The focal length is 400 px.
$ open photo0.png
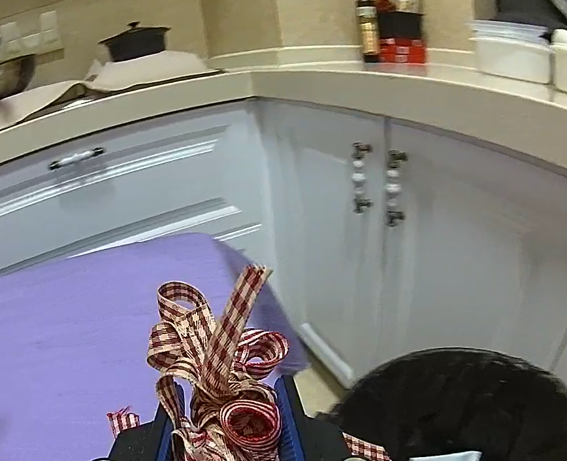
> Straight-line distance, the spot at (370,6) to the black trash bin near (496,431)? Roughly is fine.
Approximately 972 millimetres
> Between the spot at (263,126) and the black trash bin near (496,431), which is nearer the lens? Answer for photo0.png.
The black trash bin near (496,431)
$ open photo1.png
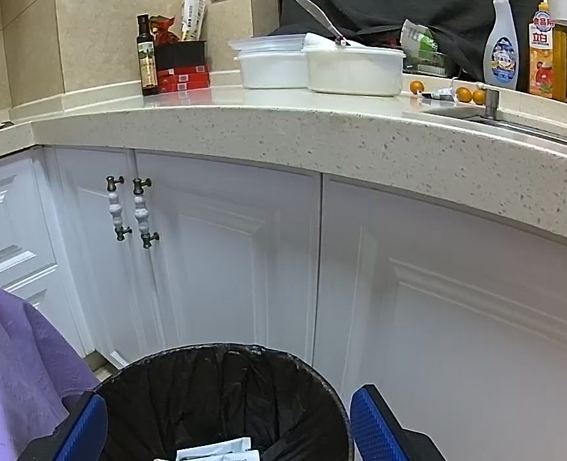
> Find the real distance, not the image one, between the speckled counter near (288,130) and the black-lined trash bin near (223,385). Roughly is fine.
Approximately 291 millimetres
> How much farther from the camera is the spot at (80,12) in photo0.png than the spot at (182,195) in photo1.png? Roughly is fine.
491 millimetres
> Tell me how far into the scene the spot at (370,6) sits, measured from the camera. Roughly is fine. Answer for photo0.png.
Approximately 918 millimetres
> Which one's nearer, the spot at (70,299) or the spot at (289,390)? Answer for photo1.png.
The spot at (289,390)
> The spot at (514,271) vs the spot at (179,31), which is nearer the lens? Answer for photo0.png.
The spot at (514,271)
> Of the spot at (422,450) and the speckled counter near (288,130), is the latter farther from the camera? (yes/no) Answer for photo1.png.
Yes
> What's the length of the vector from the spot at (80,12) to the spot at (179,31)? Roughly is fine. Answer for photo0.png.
Approximately 358 millimetres
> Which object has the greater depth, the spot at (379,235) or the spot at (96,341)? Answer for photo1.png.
The spot at (96,341)
